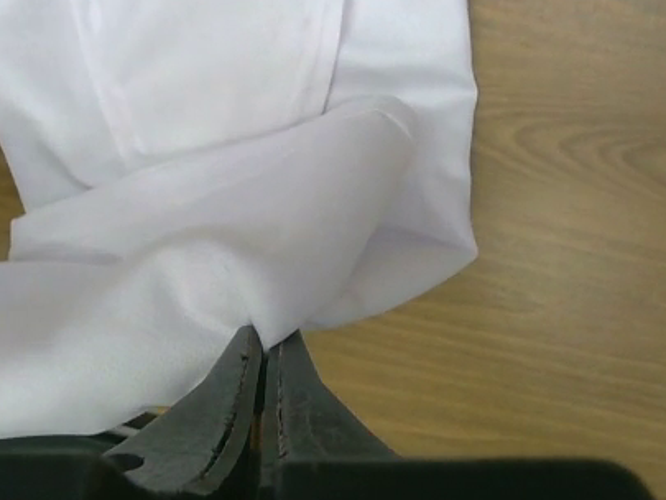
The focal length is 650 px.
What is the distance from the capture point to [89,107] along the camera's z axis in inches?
11.80

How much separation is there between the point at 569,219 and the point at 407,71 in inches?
3.86

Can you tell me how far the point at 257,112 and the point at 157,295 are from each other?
149mm

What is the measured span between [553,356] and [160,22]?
0.784ft

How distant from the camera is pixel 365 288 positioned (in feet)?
0.810

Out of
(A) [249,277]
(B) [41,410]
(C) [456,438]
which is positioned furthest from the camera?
(C) [456,438]

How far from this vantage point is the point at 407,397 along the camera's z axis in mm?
332

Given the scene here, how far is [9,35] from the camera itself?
0.965 feet

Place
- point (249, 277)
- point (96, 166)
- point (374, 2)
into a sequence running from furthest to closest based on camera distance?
point (96, 166)
point (374, 2)
point (249, 277)

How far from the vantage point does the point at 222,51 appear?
285 mm

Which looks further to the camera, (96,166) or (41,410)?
(96,166)

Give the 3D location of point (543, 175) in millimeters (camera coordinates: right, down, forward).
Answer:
(92, -33, 292)

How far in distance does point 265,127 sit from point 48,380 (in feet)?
0.514

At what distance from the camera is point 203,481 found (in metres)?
0.062

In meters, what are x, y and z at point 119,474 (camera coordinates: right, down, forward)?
(-0.012, 0.013, 0.036)

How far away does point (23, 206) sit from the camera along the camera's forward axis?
1.057ft

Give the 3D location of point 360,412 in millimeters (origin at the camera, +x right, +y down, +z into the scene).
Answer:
(14, 84, 337)

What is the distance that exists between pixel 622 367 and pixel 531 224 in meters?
0.084

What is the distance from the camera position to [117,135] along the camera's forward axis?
30.2cm

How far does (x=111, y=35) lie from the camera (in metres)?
0.289

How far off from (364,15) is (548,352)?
0.583 feet

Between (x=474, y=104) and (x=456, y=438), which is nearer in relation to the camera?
(x=474, y=104)
